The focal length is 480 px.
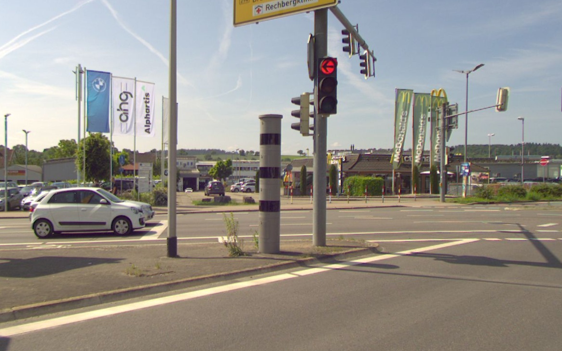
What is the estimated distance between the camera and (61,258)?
29.4 feet

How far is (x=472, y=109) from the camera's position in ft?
101

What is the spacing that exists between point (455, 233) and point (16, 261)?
11.1 meters

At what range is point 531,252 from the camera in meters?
10.4

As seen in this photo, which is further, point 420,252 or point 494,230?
point 494,230

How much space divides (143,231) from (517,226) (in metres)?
11.6

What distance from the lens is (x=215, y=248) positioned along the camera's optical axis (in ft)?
34.4

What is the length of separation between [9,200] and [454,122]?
2804 cm

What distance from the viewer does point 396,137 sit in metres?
43.7

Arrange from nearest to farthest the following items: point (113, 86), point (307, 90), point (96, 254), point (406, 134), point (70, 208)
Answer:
point (96, 254) → point (307, 90) → point (70, 208) → point (113, 86) → point (406, 134)

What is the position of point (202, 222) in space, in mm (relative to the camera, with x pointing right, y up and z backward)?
(-3126, -1804, -18830)

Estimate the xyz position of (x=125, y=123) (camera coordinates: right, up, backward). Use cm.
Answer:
(-973, 312, -2890)

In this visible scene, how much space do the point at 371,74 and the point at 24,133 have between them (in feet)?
114

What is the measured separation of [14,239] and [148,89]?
19111mm

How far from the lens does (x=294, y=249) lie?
954cm

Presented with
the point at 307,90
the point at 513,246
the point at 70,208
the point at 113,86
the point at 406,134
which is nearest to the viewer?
the point at 307,90

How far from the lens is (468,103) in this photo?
34.3 m

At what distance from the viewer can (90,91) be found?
2670cm

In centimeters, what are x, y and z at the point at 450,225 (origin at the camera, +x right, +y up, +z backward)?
(524, -153, -1603)

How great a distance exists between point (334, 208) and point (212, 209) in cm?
680

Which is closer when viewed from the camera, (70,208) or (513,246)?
(513,246)

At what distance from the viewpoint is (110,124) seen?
93.3ft

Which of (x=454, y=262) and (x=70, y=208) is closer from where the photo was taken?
(x=454, y=262)
